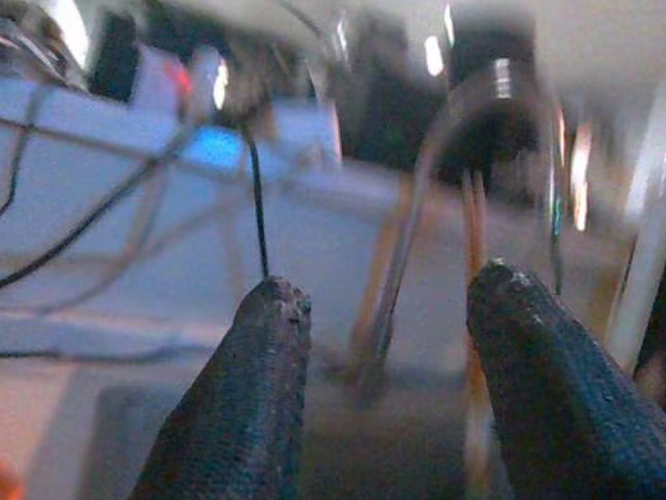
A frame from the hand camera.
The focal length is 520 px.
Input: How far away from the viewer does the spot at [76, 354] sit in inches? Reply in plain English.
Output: 18.8 inches from the camera.
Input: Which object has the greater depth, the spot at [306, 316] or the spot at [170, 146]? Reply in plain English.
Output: That's the spot at [170, 146].
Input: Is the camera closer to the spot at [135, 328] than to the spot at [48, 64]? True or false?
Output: False
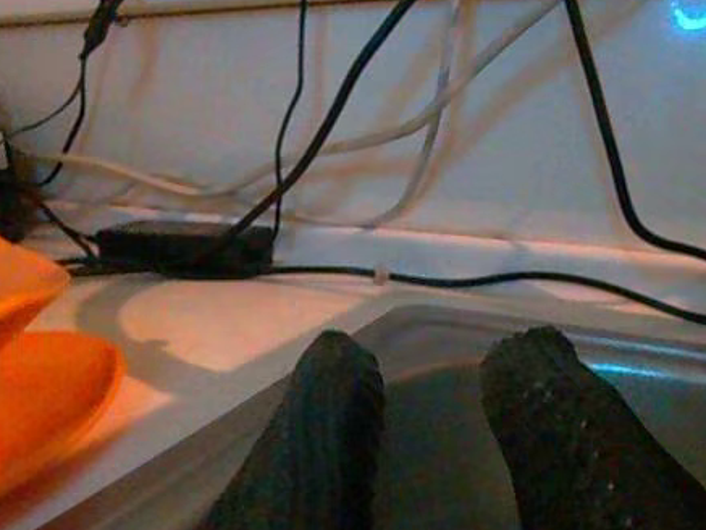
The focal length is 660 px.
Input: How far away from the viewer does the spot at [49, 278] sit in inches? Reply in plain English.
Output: 10.9 inches from the camera.
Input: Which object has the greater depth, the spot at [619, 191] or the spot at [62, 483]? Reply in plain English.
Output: That's the spot at [619, 191].
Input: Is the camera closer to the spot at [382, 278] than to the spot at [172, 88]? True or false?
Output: True
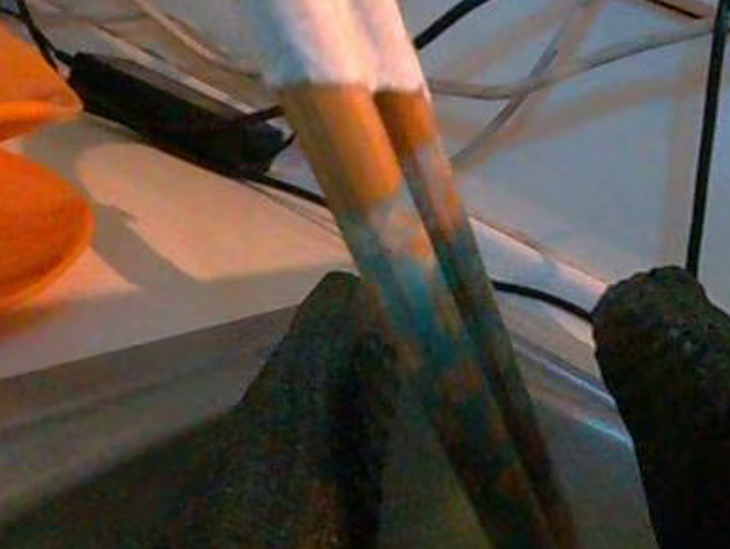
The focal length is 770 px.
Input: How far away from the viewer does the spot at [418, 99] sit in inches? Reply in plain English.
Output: 2.9 inches from the camera.
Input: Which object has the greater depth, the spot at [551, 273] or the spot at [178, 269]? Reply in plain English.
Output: That's the spot at [551, 273].
